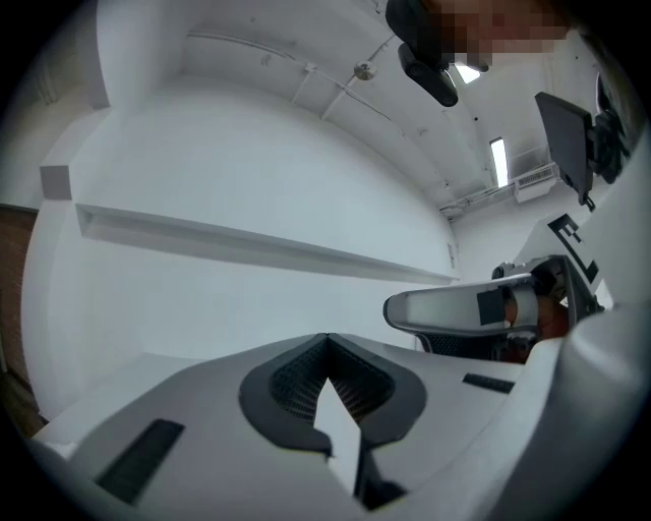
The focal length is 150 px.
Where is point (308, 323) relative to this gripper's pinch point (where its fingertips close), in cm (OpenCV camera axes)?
(-13.0, 39.9, 95.2)

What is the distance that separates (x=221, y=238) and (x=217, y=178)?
0.375 m

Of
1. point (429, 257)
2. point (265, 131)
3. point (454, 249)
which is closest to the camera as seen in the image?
point (265, 131)

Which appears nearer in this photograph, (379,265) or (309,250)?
(309,250)

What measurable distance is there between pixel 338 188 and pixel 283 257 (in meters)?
0.768

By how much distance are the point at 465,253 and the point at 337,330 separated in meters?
3.729

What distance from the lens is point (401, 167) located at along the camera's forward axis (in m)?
2.070

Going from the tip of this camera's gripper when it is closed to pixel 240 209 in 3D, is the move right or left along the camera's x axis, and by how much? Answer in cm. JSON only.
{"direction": "left", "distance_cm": 50.6}

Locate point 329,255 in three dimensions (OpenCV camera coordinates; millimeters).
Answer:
(29, -40, 1275)

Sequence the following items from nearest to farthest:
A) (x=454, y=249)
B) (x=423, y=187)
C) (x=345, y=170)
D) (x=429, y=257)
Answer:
(x=345, y=170), (x=429, y=257), (x=423, y=187), (x=454, y=249)

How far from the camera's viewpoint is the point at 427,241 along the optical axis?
2090mm

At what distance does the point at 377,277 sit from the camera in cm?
152.9

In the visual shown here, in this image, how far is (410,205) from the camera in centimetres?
202.1

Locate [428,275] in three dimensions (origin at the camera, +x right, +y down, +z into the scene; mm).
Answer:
(1614, 228, 2139)

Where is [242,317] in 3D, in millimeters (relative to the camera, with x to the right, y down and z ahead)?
(-509, 352, 845)

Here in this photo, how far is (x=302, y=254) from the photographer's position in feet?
3.779

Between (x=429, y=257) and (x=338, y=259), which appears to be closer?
(x=338, y=259)

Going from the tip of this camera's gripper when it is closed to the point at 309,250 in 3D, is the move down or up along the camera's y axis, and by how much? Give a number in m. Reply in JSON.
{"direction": "up", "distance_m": 0.129}

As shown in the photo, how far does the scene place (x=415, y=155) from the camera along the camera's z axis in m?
1.812

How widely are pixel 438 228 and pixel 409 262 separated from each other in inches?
65.24

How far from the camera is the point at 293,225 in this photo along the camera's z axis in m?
0.979

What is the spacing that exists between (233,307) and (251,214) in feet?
1.889

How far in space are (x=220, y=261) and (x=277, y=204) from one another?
511 mm

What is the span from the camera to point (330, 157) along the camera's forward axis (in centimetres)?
132.0

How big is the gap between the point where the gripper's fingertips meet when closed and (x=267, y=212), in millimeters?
940

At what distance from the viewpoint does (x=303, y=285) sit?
3.620 ft
